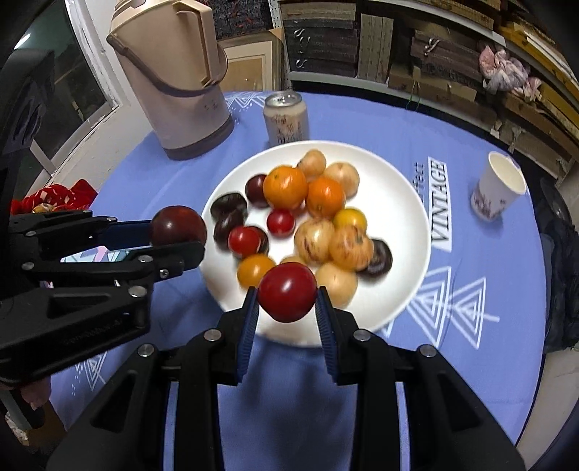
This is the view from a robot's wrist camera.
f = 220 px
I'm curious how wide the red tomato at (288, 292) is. 32 millimetres
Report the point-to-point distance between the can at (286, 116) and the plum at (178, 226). 226 millimetres
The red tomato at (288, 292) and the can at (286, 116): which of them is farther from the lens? the can
